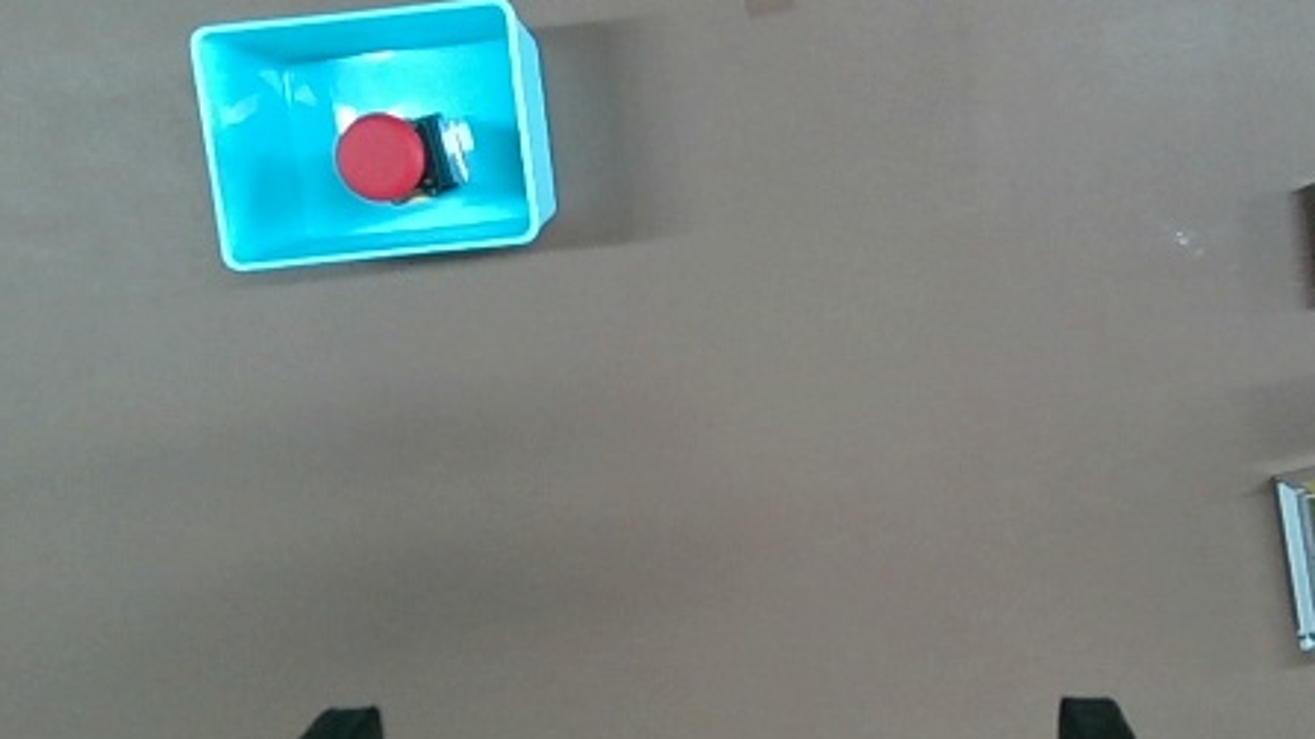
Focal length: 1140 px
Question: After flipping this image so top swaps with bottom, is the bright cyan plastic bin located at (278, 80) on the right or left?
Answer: Left

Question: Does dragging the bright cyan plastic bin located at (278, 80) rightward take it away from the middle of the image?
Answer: No

